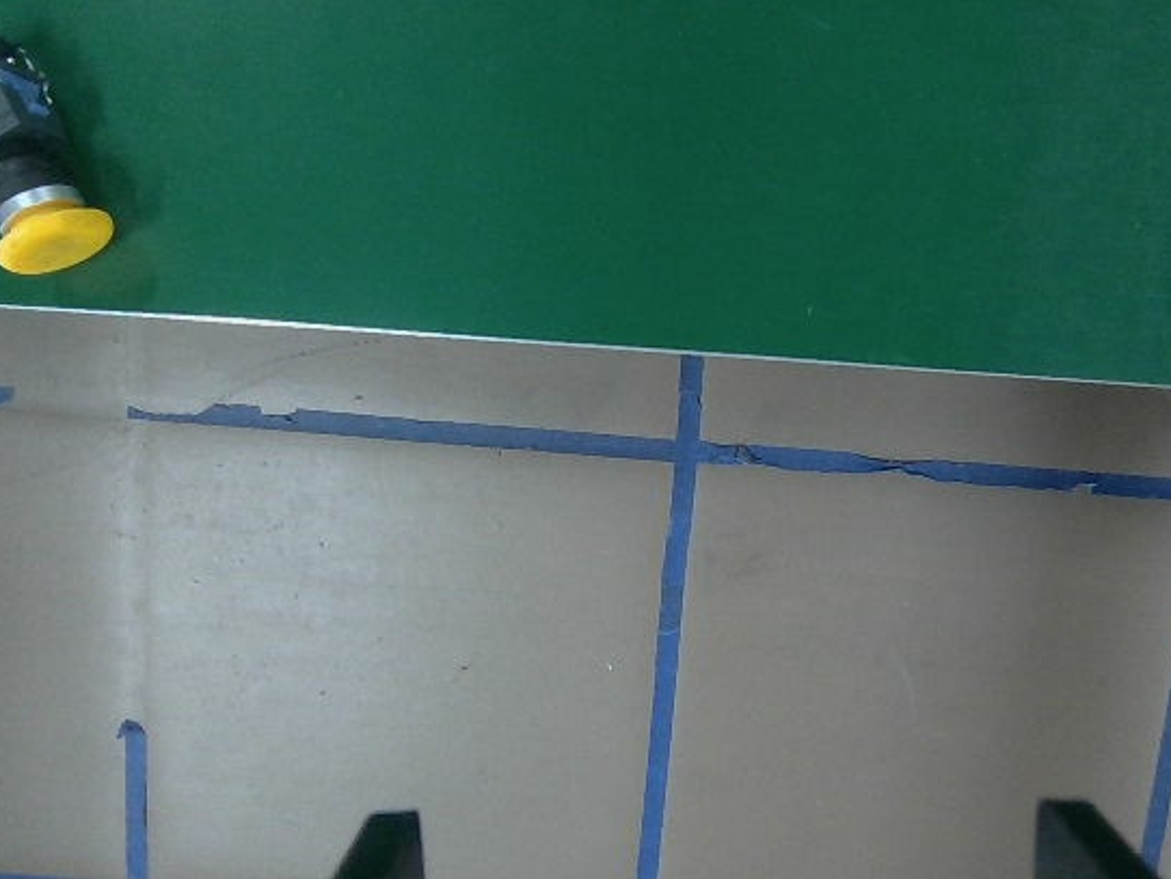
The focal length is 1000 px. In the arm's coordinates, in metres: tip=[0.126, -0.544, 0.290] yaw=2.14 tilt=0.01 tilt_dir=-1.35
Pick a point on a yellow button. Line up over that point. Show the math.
Yellow button: pixel (46, 238)
Where the gripper would land: (683, 529)
Error right in the image ~ -0.216 m
Error up in the image ~ 0.123 m
Image right, in the arm's axes = (cos(yaw), sin(yaw)) = (cos(2.14), sin(2.14)) = (-0.539, 0.842)
Image up, in the arm's axes = (-sin(yaw), cos(yaw)) = (-0.842, -0.539)
Move = error right * image right + error up * image up = -0.216 * (-0.539, 0.842) + 0.123 * (-0.842, -0.539) = (0.013, -0.248) m
Goal = tip + move = (0.126, -0.544) + (0.013, -0.248) = (0.139, -0.792) m
Distance to move = sqrt(0.013**2 + (-0.248)**2) = 0.248 m
Lined up before the move (within 0.02 m)? 0.248 >= 0.02, so no
